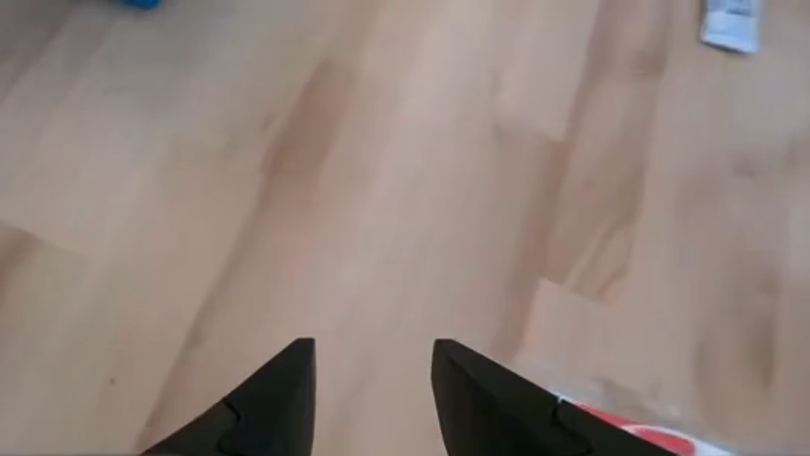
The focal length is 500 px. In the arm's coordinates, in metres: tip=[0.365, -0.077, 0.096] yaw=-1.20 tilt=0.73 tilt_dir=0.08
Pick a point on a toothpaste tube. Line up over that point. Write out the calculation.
Toothpaste tube: pixel (729, 31)
Going straight down, the gripper lands at: (299, 406)
Error right in the picture ~ 0.268 m
Error up in the picture ~ 0.233 m
Picture right, in the arm's axes = (cos(yaw), sin(yaw)) = (cos(-1.20), sin(-1.20)) = (0.362, -0.932)
Picture up, in the arm's axes = (-sin(yaw), cos(yaw)) = (0.932, 0.362)
Move = error right * picture right + error up * picture up = 0.268 * (0.362, -0.932) + 0.233 * (0.932, 0.362) = (0.314, -0.165) m
Goal = tip + move = (0.365, -0.077) + (0.314, -0.165) = (0.679, -0.242) m
Length of the move = sqrt(0.314**2 + (-0.165)**2) = 0.355 m
Lined up before moving (within 0.02 m)? 0.355 >= 0.02, so no
